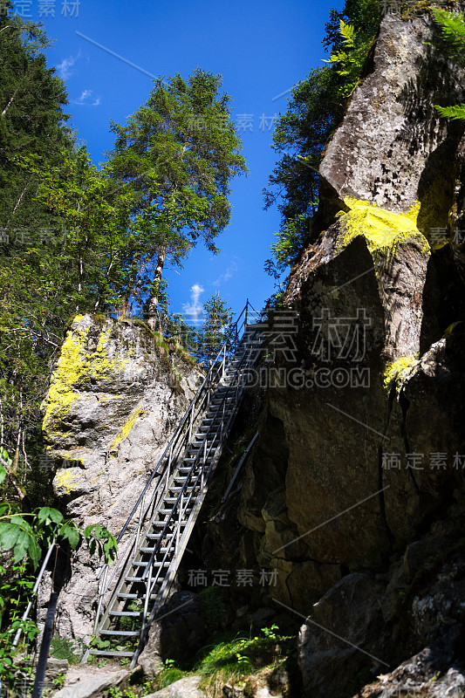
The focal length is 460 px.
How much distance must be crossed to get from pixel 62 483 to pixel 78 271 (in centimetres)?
642

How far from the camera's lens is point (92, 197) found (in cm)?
1323

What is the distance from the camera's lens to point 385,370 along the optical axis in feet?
16.1

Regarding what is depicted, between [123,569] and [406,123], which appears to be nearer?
[406,123]

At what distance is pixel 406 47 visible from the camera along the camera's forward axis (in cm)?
645

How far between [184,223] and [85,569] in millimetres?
10544

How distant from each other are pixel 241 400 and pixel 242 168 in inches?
458

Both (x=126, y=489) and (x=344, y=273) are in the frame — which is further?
(x=126, y=489)

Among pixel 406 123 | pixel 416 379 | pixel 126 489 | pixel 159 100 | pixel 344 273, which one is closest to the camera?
pixel 416 379

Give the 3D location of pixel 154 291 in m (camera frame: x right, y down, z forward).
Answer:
(-2.38, -1.75, 14.02)

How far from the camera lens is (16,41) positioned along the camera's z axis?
76.1 ft

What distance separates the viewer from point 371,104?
6.27 metres

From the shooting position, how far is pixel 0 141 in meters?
19.7

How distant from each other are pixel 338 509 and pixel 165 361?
24.6 feet

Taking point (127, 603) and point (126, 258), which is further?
point (126, 258)

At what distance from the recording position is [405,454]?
177 inches

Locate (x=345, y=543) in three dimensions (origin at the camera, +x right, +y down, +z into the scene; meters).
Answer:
(1.24, 2.13, 5.02)

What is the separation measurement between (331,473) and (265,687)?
7.30ft

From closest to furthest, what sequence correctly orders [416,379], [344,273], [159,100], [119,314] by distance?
[416,379] → [344,273] → [119,314] → [159,100]

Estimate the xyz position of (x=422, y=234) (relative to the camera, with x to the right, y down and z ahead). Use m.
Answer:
(2.25, -1.36, 5.43)

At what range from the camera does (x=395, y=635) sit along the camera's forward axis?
12.0 ft

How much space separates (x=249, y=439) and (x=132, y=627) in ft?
12.3

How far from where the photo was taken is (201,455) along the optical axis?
33.3 feet
